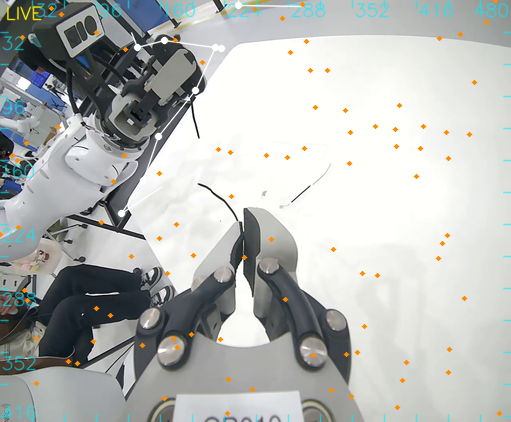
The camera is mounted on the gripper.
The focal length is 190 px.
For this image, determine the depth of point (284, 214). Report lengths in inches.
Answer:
11.8
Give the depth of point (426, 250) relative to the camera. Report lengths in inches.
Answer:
7.7
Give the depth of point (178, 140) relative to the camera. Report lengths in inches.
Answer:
21.2
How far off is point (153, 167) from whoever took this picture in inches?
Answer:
21.9
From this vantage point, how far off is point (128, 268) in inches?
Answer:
51.8
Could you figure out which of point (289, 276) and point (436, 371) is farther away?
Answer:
point (436, 371)
